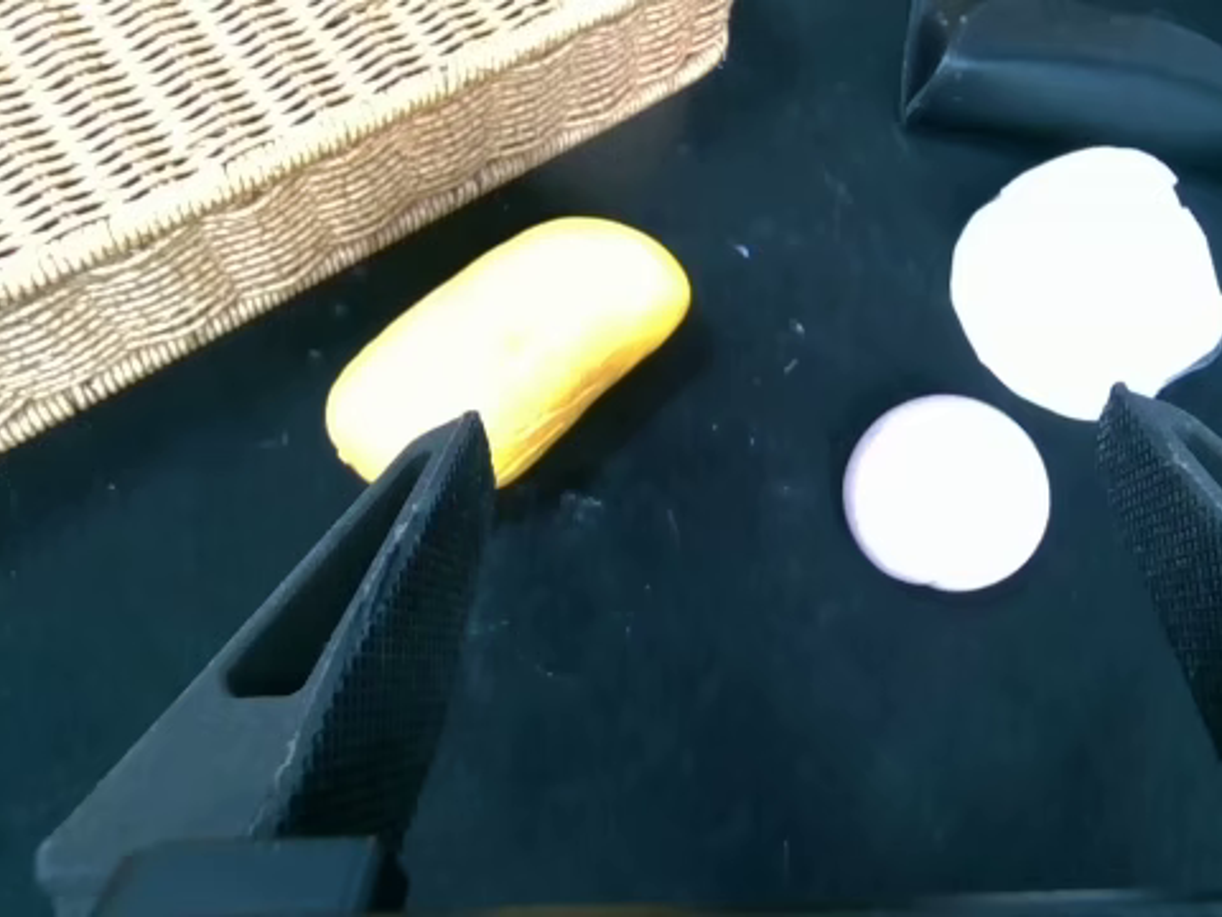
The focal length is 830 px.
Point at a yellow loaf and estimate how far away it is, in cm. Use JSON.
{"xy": [525, 334], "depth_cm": 24.1}
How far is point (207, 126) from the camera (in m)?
0.23
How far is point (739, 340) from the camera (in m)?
0.31
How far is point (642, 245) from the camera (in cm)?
26.5
